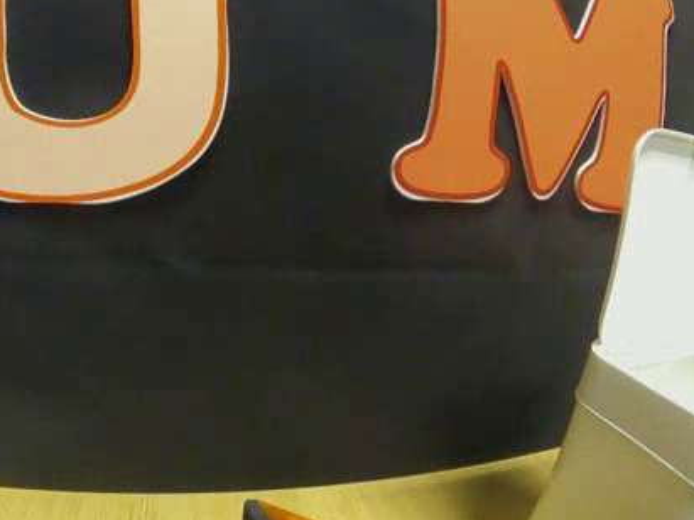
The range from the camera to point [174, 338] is 482 millimetres.
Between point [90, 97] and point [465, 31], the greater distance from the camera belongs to point [465, 31].
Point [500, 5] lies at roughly 437 millimetres from the camera.
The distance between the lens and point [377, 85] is 440 millimetres.
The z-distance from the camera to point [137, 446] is 534 millimetres.
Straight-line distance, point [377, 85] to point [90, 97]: 236 millimetres.
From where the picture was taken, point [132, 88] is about 374 millimetres away.
